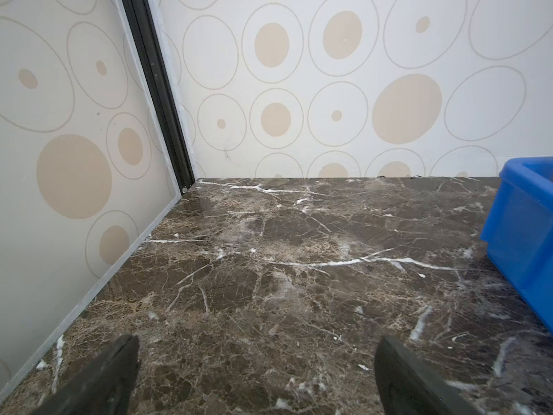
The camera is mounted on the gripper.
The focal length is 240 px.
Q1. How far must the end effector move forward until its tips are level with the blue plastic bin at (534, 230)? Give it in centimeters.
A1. approximately 10.6 centimeters

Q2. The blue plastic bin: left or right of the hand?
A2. right

